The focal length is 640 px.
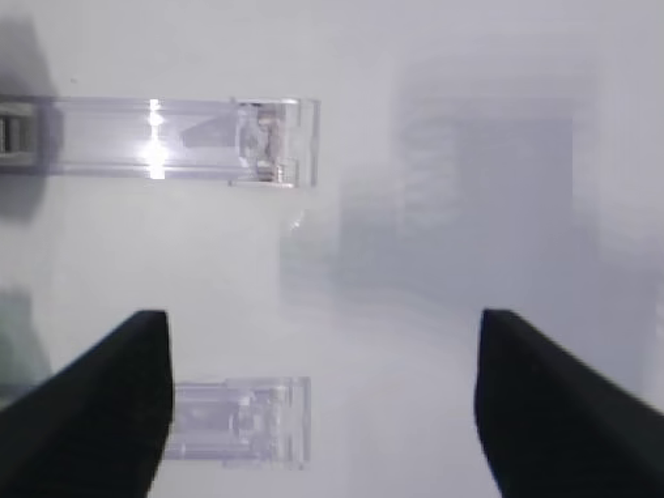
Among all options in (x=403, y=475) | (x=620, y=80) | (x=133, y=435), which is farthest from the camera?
(x=403, y=475)

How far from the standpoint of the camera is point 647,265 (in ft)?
0.921

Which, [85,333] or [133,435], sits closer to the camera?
[133,435]

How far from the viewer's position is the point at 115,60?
0.268 m

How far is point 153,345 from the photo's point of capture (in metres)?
0.109

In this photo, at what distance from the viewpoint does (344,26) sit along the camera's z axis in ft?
0.873

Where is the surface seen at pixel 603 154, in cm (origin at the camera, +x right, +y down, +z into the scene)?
(11.6, -4.0, 27.4)

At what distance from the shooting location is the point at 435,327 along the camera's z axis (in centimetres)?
28.4

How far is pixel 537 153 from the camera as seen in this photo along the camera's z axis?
0.898 ft

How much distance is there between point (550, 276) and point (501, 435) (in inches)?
7.30

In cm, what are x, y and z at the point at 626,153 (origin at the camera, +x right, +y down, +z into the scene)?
(12.6, -4.1, 27.4)

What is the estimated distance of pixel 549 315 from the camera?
0.284 meters

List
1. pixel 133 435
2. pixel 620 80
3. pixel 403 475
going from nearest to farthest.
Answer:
pixel 133 435
pixel 620 80
pixel 403 475

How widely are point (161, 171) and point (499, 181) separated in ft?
0.480

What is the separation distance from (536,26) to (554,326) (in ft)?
0.423

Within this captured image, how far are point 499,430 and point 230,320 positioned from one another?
188mm

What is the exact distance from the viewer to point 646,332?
285 mm

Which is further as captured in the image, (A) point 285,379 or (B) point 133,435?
(A) point 285,379

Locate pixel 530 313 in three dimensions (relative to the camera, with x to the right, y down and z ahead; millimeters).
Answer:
(87, 28, 284)

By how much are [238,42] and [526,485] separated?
219 mm

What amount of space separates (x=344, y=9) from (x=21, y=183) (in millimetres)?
157

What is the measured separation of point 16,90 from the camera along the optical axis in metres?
0.269
